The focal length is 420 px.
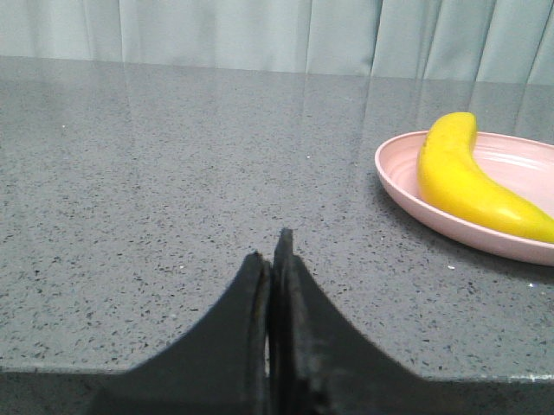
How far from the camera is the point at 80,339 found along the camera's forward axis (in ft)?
0.628

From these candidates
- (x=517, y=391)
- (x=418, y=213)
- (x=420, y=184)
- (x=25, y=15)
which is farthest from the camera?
(x=25, y=15)

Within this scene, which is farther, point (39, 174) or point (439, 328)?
point (39, 174)

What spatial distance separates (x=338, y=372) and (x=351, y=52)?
0.736 m

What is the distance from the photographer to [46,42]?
2.400 feet

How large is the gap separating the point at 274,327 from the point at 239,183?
0.783ft

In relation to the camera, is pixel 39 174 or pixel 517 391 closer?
pixel 517 391

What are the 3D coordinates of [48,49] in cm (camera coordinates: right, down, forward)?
(-39.4, -23.9, 73.7)

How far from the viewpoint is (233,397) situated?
0.179ft

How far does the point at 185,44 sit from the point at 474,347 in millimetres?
670

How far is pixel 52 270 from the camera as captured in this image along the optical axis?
0.766 feet

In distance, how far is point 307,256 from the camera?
0.256 meters

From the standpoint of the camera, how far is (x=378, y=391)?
0.058 m

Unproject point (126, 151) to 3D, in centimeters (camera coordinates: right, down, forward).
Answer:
(-13.8, -3.3, 38.9)

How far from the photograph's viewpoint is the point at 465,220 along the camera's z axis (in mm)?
258

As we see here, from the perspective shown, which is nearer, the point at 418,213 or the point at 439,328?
the point at 439,328

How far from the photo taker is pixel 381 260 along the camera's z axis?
0.840 ft

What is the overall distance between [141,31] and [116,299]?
61.5cm

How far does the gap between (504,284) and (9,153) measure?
0.393 meters

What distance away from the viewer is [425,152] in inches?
12.67

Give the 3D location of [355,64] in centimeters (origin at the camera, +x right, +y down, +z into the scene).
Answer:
(13.7, -21.8, 74.9)

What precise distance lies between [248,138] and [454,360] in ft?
0.975

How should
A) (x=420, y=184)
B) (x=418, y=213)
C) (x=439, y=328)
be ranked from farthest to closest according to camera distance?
(x=420, y=184) → (x=418, y=213) → (x=439, y=328)
